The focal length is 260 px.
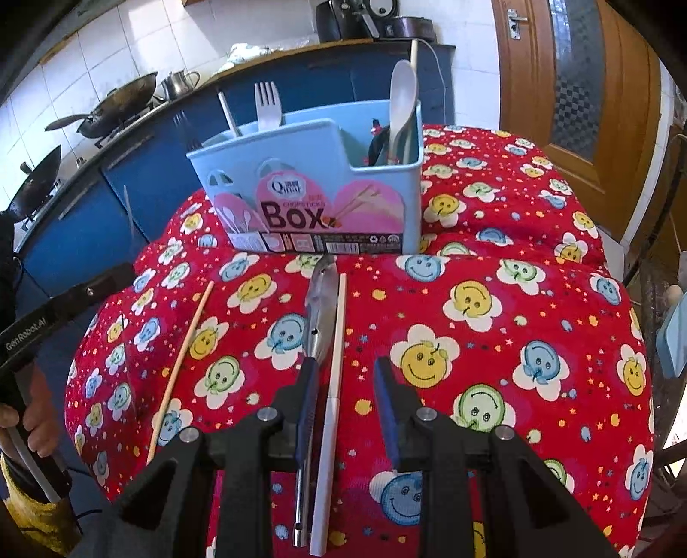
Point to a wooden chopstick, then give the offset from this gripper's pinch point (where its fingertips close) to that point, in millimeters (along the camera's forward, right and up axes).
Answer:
[176,367], offset (39, -131, -17)

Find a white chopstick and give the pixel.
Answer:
[337, 344]

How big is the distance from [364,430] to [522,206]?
239mm

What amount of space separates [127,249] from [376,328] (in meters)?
0.77

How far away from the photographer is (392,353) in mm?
146

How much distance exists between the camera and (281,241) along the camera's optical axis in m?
0.22

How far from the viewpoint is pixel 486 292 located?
156mm

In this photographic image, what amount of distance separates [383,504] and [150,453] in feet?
0.52

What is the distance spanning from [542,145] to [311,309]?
147.5 centimetres

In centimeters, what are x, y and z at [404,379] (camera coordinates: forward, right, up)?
(13.6, 3.3, -4.4)

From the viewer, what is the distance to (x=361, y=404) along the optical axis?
132 millimetres

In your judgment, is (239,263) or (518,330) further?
(239,263)

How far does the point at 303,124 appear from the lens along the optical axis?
132mm

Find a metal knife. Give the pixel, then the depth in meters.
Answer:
[320,301], 0.178 meters

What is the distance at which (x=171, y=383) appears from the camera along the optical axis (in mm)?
160

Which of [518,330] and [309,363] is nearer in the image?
[309,363]

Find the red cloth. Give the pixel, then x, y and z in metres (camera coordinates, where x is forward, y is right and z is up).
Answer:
(515,344), at (0.131, 0.101, -0.027)

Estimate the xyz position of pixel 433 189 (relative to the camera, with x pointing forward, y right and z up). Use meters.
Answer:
(0.236, 0.089, 0.108)

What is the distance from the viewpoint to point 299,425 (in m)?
0.08

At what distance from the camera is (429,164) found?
27.4 cm

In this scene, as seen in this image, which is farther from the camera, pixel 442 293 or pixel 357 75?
pixel 357 75

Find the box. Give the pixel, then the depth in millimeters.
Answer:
(309, 163), 155 millimeters
